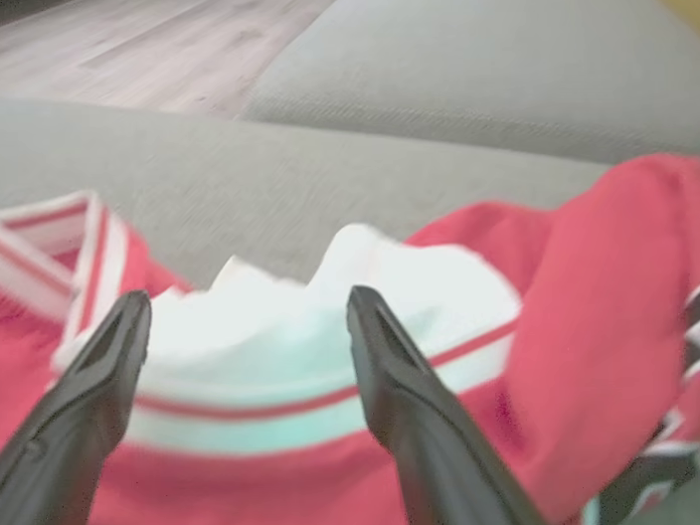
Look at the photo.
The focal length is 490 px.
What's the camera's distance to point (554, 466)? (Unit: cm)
14.1
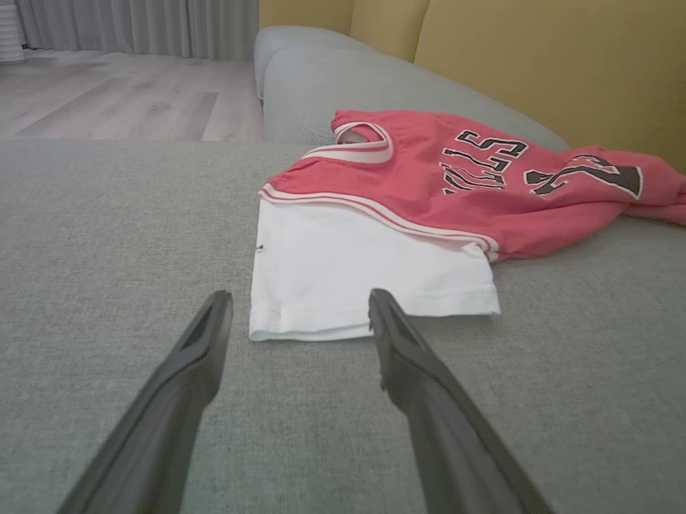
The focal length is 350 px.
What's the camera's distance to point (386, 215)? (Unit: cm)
24.1
